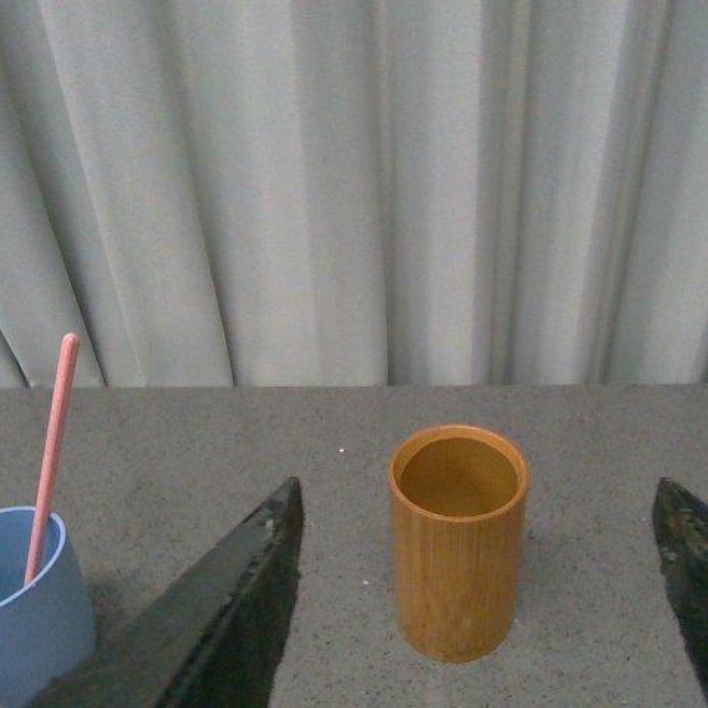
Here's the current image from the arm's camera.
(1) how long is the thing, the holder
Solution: 14.8 cm
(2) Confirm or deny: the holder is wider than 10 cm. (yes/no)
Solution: no
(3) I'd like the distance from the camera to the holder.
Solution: 30.9 cm
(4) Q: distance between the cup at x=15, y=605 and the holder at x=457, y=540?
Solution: 22.5 cm
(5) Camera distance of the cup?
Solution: 29.1 cm
